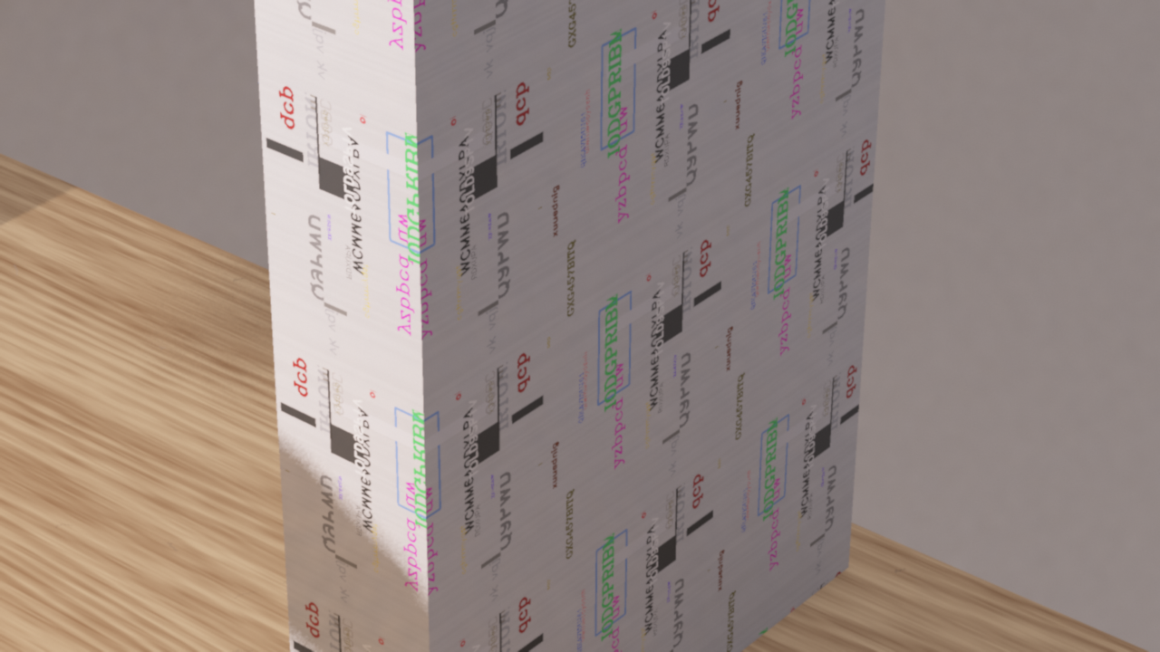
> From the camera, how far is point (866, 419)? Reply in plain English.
Somewhere near 228.1 cm.
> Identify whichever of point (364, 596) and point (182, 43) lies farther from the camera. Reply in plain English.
It would be point (182, 43).
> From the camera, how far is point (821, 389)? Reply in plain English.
About 92.9 cm.
